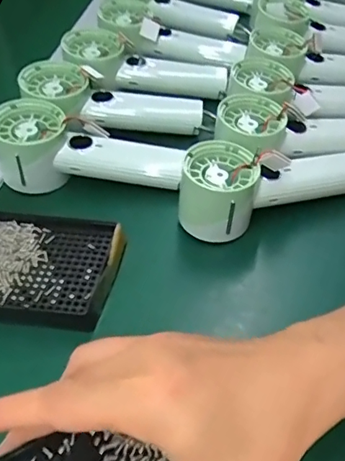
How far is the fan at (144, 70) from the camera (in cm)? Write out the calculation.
Edges: (60, 43), (224, 95)
True size ≈ 18.6 cm
Size in pixels = √((224 - 60)² + (95 - 43)²) = 172 px
Focal length ≈ 480 px
Distance = focal length · true size / size in pixels = 480 · 18.6 / 172 = 51.9 cm
